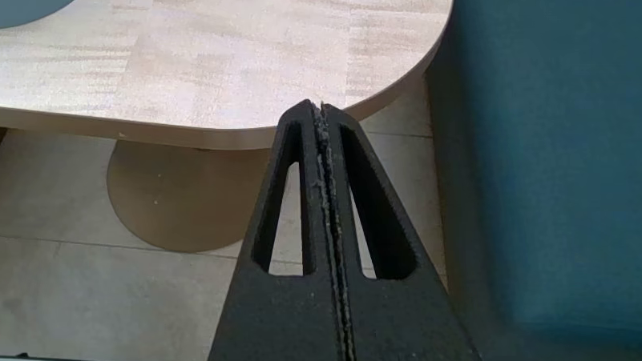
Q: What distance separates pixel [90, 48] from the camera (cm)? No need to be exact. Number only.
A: 30
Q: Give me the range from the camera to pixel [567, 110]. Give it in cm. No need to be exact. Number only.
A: 65
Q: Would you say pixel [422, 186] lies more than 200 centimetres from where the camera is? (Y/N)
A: N
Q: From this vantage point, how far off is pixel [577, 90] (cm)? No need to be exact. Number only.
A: 66
